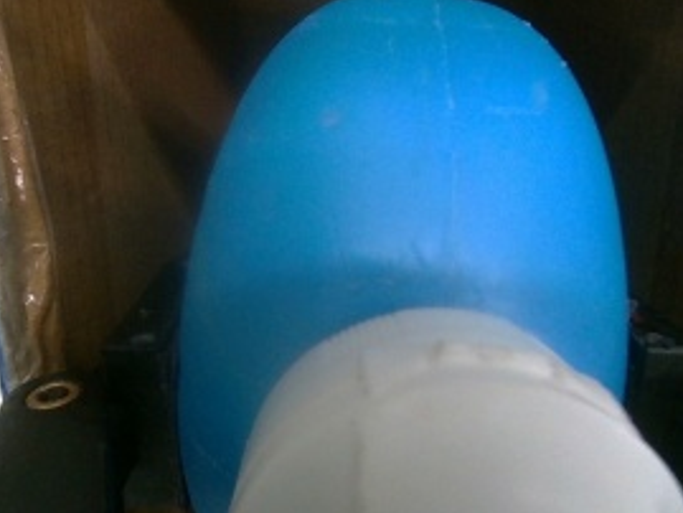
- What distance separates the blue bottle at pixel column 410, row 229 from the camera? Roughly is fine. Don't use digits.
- three inches
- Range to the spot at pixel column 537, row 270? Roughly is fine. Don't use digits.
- three inches
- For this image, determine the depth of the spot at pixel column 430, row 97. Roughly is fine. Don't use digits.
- three inches
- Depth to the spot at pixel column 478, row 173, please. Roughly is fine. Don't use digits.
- three inches
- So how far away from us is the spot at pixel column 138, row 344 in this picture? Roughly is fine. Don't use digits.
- three inches
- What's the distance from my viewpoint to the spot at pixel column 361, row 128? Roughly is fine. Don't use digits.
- three inches
